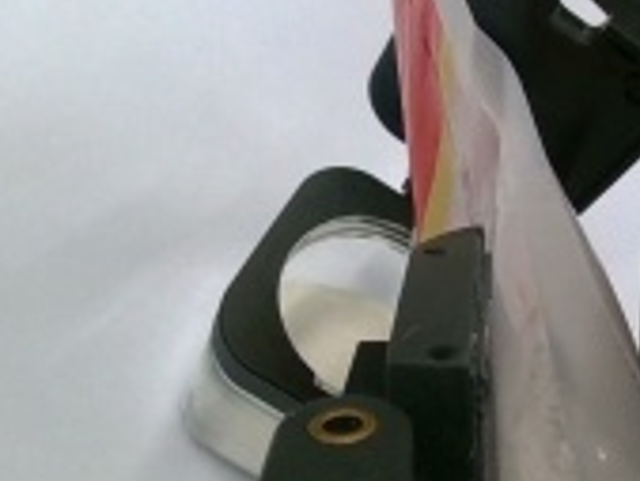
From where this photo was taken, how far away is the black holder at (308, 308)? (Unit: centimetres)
31.6 centimetres
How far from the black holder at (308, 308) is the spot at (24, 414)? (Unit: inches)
3.9 inches
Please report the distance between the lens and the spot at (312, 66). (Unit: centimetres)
37.0 centimetres
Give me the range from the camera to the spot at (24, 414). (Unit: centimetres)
27.5 centimetres
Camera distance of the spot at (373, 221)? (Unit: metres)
0.242 metres
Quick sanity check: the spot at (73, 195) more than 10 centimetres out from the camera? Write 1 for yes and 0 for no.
1
